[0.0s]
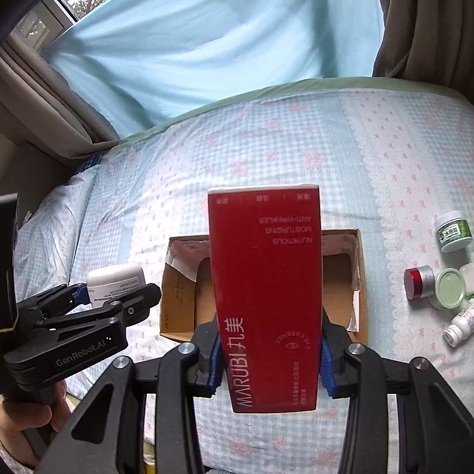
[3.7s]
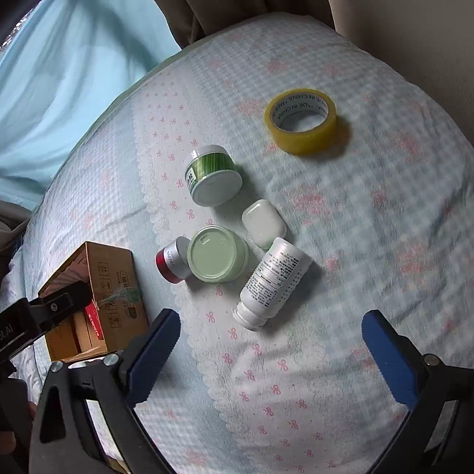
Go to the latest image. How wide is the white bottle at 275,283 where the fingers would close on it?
My estimate is 47 millimetres.
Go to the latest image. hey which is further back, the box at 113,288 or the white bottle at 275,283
I think the box.
